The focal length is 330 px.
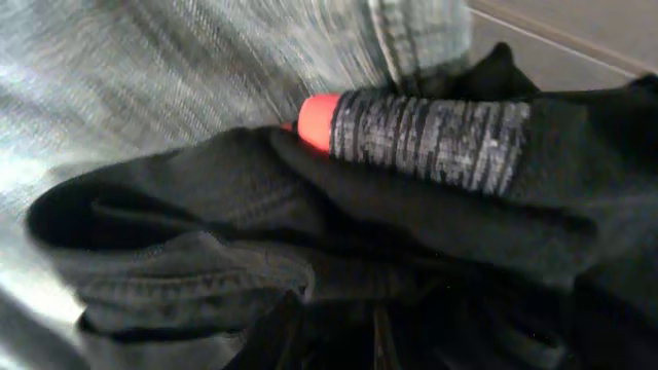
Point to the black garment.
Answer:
(412, 226)

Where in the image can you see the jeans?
(185,71)

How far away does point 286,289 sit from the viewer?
0.280ft
